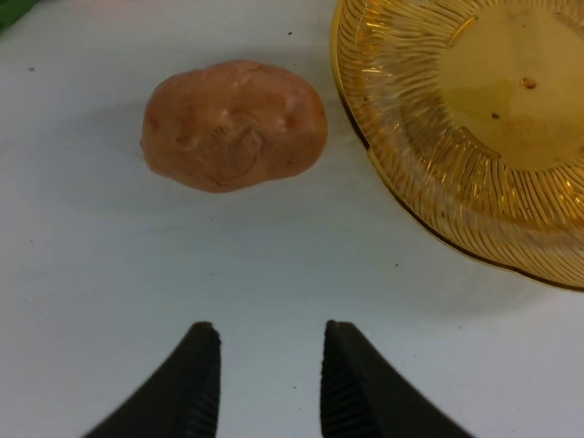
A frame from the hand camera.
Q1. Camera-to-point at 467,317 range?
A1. 12.1in

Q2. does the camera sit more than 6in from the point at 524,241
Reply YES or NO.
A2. YES

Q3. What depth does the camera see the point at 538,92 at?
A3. 13.3in

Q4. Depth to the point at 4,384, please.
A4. 10.7in

